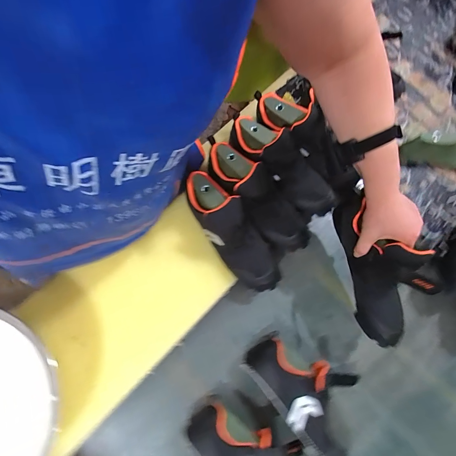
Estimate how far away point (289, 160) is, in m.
0.536
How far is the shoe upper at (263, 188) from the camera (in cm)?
57.0
